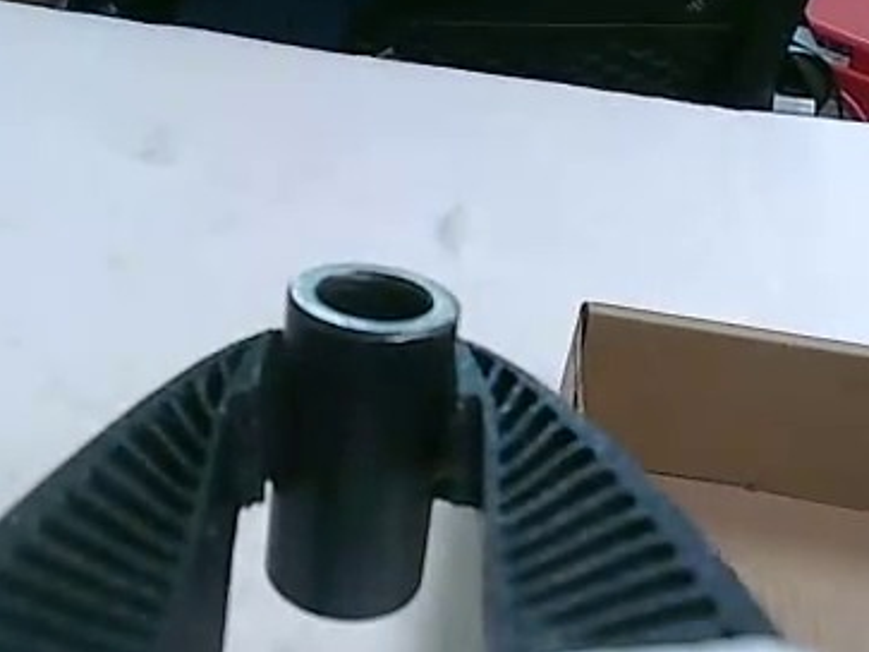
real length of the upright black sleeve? 4.2 centimeters
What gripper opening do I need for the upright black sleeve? 2.2 centimeters
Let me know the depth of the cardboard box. 27.0 centimeters
